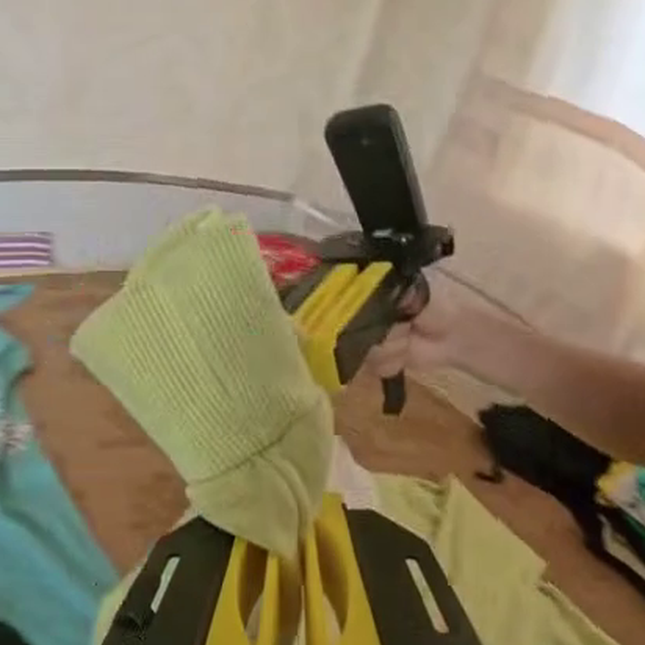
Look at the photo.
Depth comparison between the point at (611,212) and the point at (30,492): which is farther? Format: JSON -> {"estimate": "point at (611,212)"}
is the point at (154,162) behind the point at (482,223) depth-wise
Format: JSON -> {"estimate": true}
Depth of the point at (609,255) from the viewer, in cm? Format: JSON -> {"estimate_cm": 99.1}
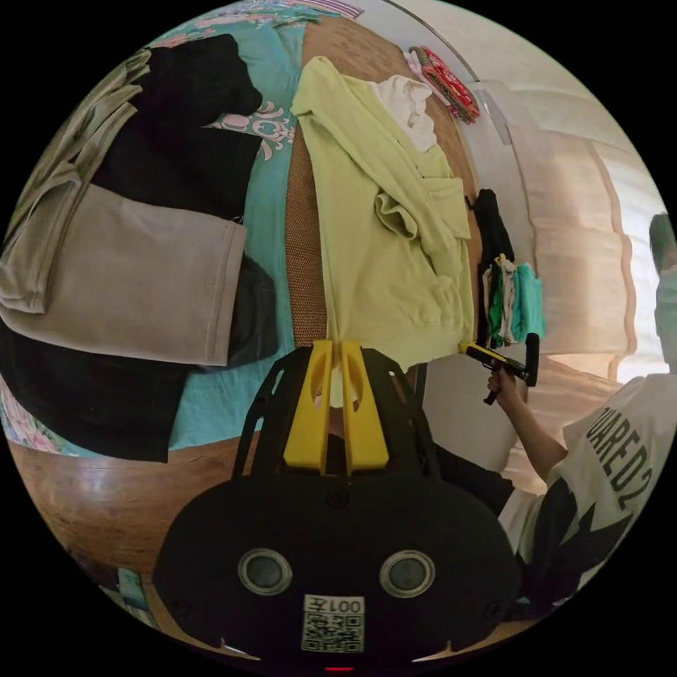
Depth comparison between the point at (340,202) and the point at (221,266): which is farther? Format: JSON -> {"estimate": "point at (340,202)"}
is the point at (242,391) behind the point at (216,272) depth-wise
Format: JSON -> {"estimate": true}
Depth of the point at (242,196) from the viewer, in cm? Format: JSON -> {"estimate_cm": 13.6}
